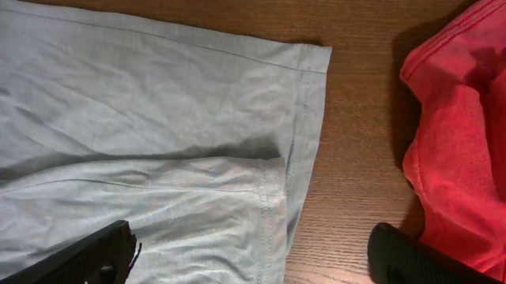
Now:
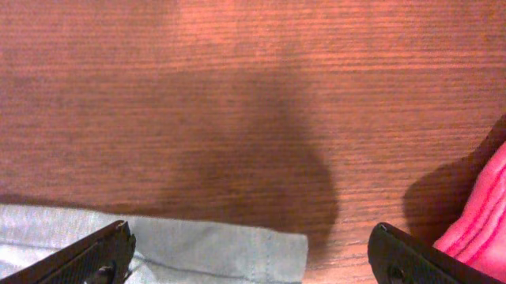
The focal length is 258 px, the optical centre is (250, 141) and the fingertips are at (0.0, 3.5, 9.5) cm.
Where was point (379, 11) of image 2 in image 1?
out of view
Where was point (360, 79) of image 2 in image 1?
out of view
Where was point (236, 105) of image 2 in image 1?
out of view
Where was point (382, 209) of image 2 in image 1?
[378, 45]
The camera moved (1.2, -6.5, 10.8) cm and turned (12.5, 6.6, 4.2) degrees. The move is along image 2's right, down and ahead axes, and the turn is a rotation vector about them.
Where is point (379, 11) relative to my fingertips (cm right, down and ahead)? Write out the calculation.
Same point in image 1: out of view, so can't triangulate
Depth by eye ≈ 13.3 cm
Right of the camera = (x - centre x) · depth / focal length = (379 - 250) · 13.3 / 258 = 6.7 cm
Down from the camera = (y - centre y) · depth / focal length = (11 - 141) · 13.3 / 258 = -6.7 cm
Offset = (right, down, depth) - fingertips = (6.7, -6.7, 13.3) - (0.0, 3.5, 9.5) = (6.7, -10.2, 3.8) cm
Between the fingers? no
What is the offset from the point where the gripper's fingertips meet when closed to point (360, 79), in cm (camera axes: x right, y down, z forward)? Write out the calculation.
Same point in image 1: out of view, so can't triangulate
Depth by eye ≈ 12.5 cm
Right of the camera = (x - centre x) · depth / focal length = (360 - 250) · 12.5 / 258 = 5.3 cm
Down from the camera = (y - centre y) · depth / focal length = (79 - 141) · 12.5 / 258 = -3.0 cm
Offset = (right, down, depth) - fingertips = (5.3, -3.0, 12.5) - (0.0, 3.5, 9.5) = (5.3, -6.5, 3.0) cm
Between the fingers? no
